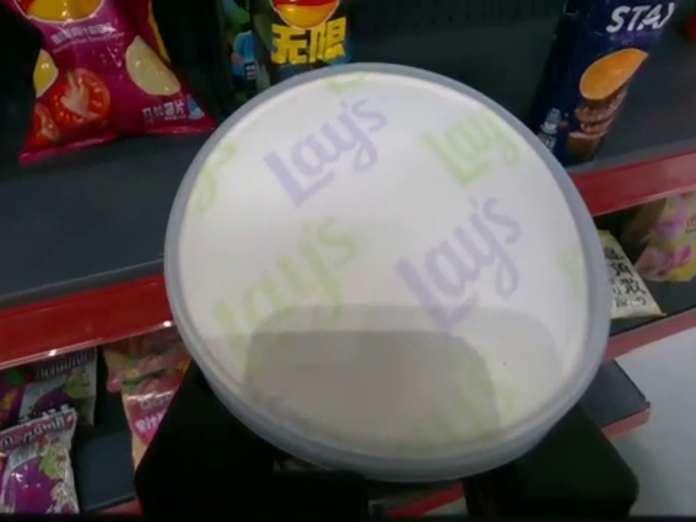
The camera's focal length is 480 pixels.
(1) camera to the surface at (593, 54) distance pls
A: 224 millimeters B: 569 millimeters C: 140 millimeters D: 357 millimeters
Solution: D
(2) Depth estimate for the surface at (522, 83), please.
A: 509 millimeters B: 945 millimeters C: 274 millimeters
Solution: A
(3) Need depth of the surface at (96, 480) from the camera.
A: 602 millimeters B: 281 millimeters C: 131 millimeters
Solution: A
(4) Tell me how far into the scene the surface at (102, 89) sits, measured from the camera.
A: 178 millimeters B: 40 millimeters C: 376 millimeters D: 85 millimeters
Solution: C
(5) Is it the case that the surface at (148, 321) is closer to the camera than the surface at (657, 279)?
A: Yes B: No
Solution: A
